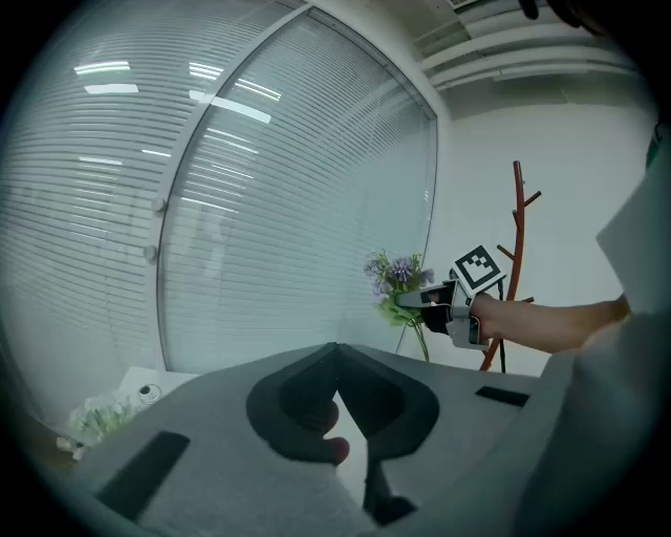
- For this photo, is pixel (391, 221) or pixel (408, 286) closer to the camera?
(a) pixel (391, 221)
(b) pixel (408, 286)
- b
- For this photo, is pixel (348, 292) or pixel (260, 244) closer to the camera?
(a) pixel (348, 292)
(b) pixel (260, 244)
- b
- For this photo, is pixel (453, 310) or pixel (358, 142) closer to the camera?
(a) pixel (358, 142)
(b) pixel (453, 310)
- b
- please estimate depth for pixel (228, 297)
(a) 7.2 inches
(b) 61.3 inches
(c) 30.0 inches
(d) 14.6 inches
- d
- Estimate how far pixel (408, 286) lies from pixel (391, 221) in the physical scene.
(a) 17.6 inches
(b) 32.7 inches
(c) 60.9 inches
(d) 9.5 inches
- a
